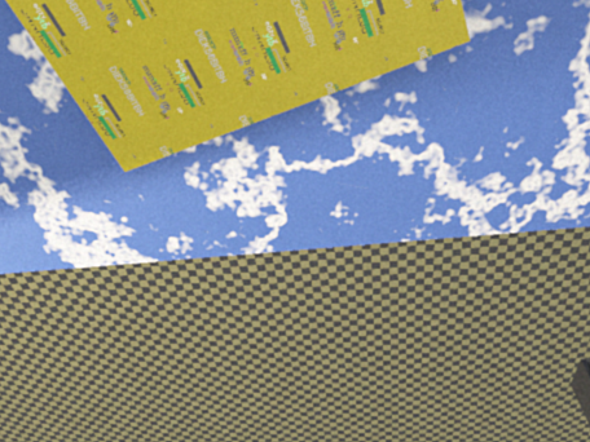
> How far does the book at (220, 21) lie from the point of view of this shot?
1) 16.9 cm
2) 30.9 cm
2)
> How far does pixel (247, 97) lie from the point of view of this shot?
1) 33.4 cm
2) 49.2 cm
1)
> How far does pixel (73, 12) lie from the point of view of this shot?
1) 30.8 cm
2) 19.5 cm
1)
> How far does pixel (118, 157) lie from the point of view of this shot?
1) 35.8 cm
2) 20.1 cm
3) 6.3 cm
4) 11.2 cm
1)
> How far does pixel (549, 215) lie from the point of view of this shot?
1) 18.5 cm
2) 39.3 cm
2)
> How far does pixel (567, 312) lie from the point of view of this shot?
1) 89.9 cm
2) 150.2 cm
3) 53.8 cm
2)
